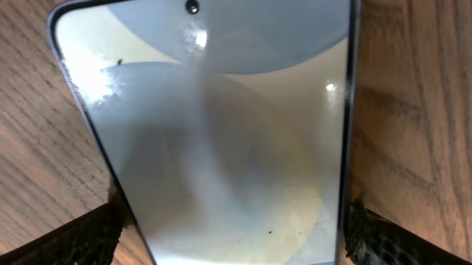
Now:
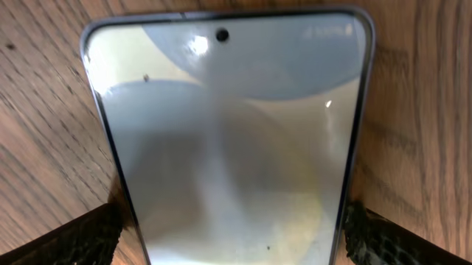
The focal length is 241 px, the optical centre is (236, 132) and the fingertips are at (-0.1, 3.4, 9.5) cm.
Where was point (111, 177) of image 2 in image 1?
[104, 172]
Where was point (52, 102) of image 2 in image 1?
[33, 99]
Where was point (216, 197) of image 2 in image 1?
[208, 187]
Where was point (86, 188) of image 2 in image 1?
[81, 185]
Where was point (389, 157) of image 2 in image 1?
[391, 127]
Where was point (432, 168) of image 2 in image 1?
[440, 135]
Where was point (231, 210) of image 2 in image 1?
[225, 200]
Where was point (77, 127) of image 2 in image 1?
[62, 122]
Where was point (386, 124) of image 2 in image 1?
[385, 90]
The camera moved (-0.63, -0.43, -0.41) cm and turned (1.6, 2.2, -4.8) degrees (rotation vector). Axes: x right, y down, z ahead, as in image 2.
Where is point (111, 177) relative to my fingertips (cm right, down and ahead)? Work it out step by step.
Match in image 1: (104, 172)
Lens distortion: small
Without the rotation = (104, 172) rotated by (-1.6, -2.2, 4.8) degrees = (88, 168)
Disparity in x = 88 − 111 = -23 px
Pixels from centre = 88 − 236 = -148 px
Depth = (focal length × move right − pixels from centre × move ahead) ÷ disparity = (241 × (-0.63) − (-148) × (-0.41)) ÷ (-23) = (-151.83 − 60.68) ÷ (-23) = -212.51 ÷ (-23) = 9.2 cm
Right of the camera = (x − centre x) × depth ÷ focal length = (111 − 236) × 9.2 ÷ 241 = -4.8 cm
Down from the camera = (y − centre y) × depth ÷ focal length = (177 − 132) × 9.2 ÷ 241 = 1.7 cm
From the fingertips = (right, down, depth) − fingertips = (-4.8, 1.7, 9.2) − (-0.1, 3.4, 9.5) = (-4.7, -1.7, -0.3) cm
Between the fingers? maybe
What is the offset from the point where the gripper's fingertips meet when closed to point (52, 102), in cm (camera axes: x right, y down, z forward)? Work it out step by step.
Match in image 1: (33, 99)
Lens distortion: small
Without the rotation = (33, 99) rotated by (-1.6, -2.2, 4.8) degrees = (21, 87)
Disparity in x = 21 − 52 = -31 px
Pixels from centre = 21 − 236 = -215 px
Depth = (focal length × move right − pixels from centre × move ahead) ÷ disparity = (241 × (-0.63) − (-215) × (-0.41)) ÷ (-31) = (-151.83 − 88.15) ÷ (-31) = -239.98 ÷ (-31) = 7.7 cm
Right of the camera = (x − centre x) × depth ÷ focal length = (52 − 236) × 7.7 ÷ 241 = -5.9 cm
Down from the camera = (y − centre y) × depth ÷ focal length = (102 − 132) × 7.7 ÷ 241 = -1.0 cm
From the fingertips = (right, down, depth) − fingertips = (-5.9, -1.0, 7.7) − (-0.1, 3.4, 9.5) = (-5.8, -4.4, -1.8) cm
Between the fingers? no
